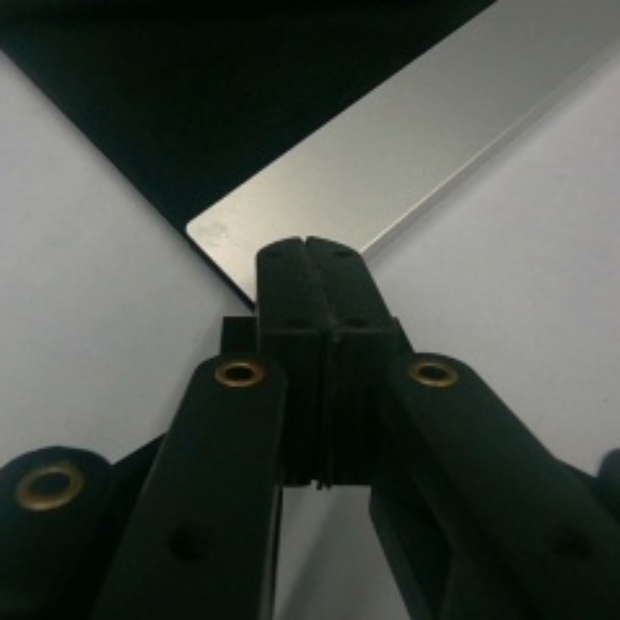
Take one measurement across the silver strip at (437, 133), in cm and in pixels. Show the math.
Physical size ~ 2.9 cm
Opposite edges: (394, 73), (464, 170)
Size in pixels = sqrt((464 - 394)**2 + (170 - 73)**2) = 120 px
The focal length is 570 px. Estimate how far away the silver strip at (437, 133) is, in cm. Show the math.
Distance from the camera = focal length * physical size / size in pixels = 570 * 2.9 / 120 = 13.8 cm
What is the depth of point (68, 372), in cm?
10.9
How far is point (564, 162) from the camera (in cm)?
13.0
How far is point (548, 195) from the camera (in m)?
0.126
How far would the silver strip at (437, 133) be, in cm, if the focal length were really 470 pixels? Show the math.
Distance from the camera = focal length * physical size / size in pixels = 470 * 2.9 / 120 = 11.4 cm
